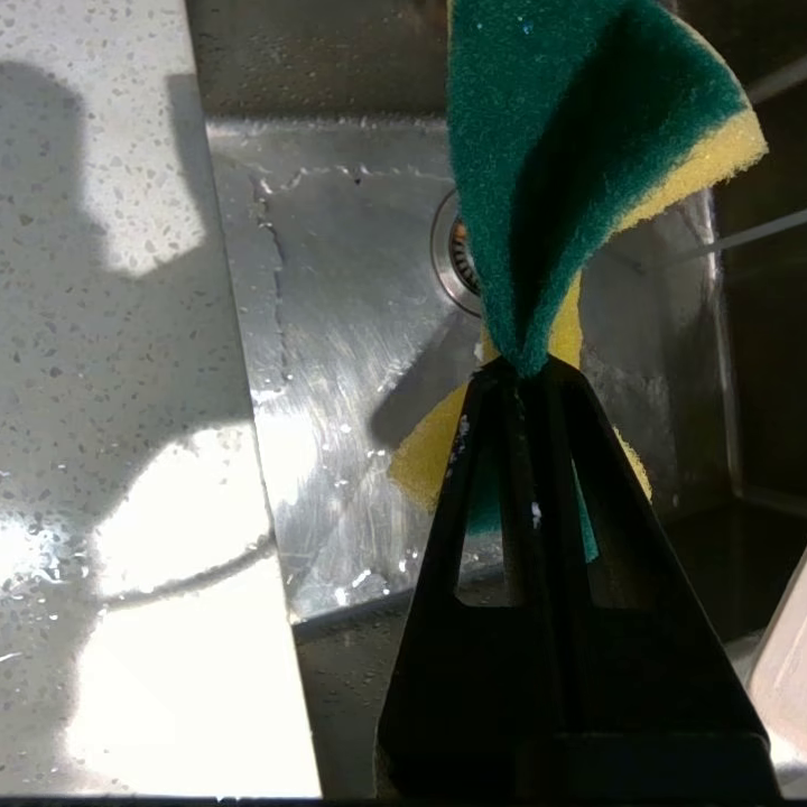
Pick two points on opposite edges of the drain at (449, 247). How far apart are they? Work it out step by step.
Real size ≈ 8.6 cm
Edge pixels: (439, 207), (465, 309)
Size in the image = √((465 - 439)² + (309 - 207)²) = 105 px
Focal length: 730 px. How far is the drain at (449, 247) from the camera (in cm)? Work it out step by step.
Depth = focal length × real size / size in the image = 730 × 8.6 / 105 = 59.8 cm
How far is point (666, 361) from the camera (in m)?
0.71
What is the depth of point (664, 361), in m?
0.71
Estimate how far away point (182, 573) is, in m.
0.31
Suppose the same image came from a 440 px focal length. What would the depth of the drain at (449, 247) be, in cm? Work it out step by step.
Depth = focal length × real size / size in the image = 440 × 8.6 / 105 = 36.0 cm
